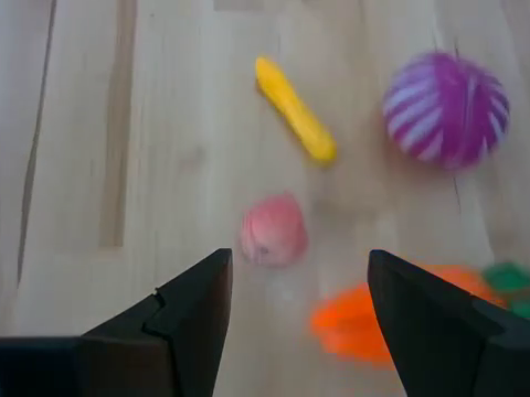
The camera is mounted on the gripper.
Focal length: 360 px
- Looking through the camera, which side of the yellow-orange carrot does the purple striped ball not sit on, right or left?
= left
- After swapping the positions of the yellow-orange carrot and the purple striped ball in an editor, which side of the purple striped ball is the yellow-orange carrot on, left or right?
= right
